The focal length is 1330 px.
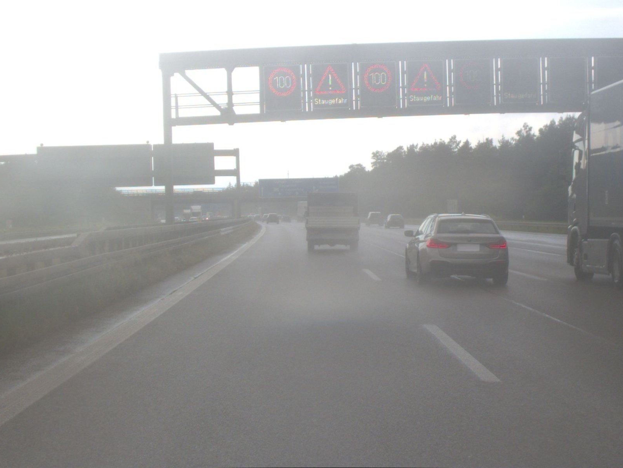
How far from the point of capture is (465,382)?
39.0ft

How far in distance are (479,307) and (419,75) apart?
28676mm

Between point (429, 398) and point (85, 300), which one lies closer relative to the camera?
point (429, 398)

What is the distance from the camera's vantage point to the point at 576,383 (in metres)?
11.7

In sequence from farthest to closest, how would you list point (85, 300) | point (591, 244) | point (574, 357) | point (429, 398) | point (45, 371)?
point (591, 244), point (85, 300), point (574, 357), point (45, 371), point (429, 398)

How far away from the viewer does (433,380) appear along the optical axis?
1180cm

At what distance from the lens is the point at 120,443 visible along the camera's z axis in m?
8.81

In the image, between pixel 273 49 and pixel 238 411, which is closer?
pixel 238 411

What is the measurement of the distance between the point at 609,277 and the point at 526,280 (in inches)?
68.8

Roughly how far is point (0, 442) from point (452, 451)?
296 cm

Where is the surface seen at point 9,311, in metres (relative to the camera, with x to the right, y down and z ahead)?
(-3.42, 0.87, 15.12)

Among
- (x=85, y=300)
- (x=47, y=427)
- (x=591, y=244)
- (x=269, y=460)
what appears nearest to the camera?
(x=269, y=460)

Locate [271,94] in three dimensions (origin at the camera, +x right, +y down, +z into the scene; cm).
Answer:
(-160, -550, 5323)

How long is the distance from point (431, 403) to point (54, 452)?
10.6 ft

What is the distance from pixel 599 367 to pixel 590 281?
11909mm

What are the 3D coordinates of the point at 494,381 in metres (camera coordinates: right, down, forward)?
(1.64, 1.32, 11.99)

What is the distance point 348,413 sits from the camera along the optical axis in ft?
33.7

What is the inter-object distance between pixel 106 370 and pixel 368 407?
321cm

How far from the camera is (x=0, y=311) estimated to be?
1575 centimetres

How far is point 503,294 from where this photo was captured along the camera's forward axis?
81.3 ft

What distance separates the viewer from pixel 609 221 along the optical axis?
965 inches

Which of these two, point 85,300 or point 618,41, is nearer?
point 85,300

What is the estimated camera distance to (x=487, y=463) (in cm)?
792
